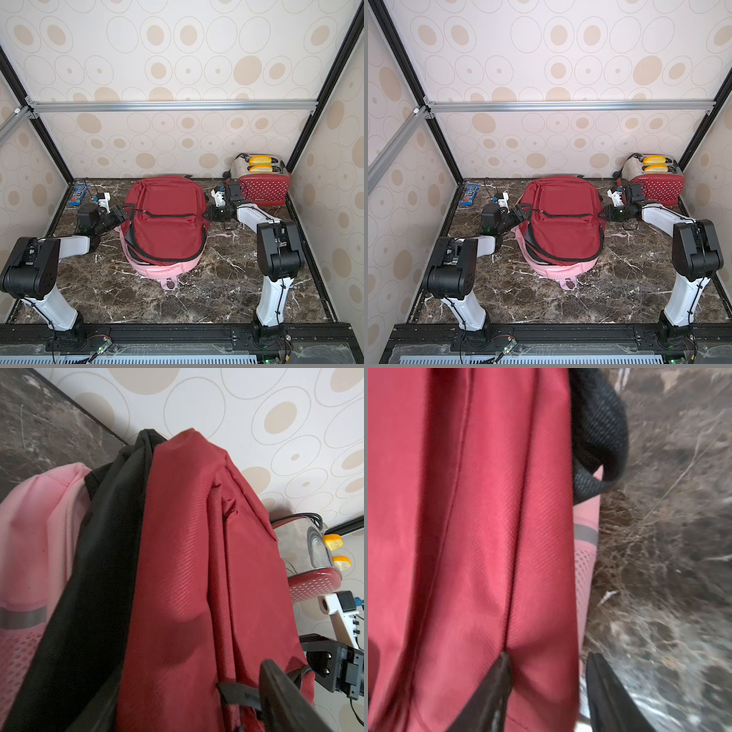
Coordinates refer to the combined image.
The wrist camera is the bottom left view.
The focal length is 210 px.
### which of point (x=352, y=417) and point (x=37, y=589) does the camera see from farther away
Point (x=352, y=417)

### From the camera, how far is point (x=326, y=487) (mm)?
545 mm

### How much farther from the camera is point (x=349, y=670) than point (x=2, y=397) (mm)?
84 mm

### For this image, determine the depth of point (x=22, y=396). Give it in mm.
229 mm

### Can you tell how far point (x=192, y=491) is from the camera (mm)?
89 mm

### What is the direct line distance between point (x=326, y=487) and point (x=37, y=589) (mm)?
656 mm

